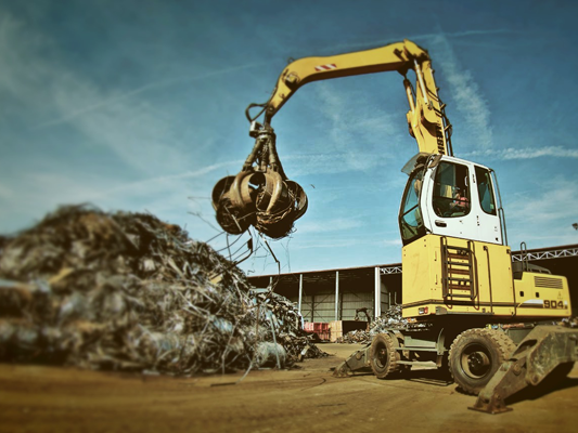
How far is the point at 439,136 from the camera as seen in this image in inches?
284

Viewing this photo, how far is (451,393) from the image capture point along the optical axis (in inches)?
205

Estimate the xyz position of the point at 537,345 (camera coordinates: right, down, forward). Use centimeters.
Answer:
(258, 135, 381)

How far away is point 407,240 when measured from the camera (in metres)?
6.39

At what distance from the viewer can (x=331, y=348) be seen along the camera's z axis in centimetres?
1782

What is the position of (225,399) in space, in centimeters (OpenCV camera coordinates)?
(-45, 131, 283)

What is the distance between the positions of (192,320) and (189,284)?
1.16 ft

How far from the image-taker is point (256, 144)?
5895 millimetres

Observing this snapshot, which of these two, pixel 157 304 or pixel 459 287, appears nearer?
pixel 157 304

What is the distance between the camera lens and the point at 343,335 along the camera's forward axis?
27.1 metres

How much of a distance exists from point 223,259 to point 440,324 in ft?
12.1

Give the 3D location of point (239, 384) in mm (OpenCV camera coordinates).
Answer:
(-400, 1388, 3245)

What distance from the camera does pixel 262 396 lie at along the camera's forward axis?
144 inches

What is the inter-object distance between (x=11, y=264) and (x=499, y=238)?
615 centimetres

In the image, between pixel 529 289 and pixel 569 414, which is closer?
pixel 569 414

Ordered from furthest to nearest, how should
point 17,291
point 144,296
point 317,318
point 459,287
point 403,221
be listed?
point 317,318, point 403,221, point 459,287, point 144,296, point 17,291

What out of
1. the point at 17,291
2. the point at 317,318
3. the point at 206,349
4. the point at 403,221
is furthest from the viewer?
the point at 317,318

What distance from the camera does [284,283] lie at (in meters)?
37.0

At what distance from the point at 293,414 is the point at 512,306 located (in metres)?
3.96

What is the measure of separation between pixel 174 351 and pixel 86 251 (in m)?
0.82

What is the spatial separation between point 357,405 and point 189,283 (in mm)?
2583

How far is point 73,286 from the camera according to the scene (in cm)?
181

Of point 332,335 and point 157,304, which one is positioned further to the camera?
point 332,335
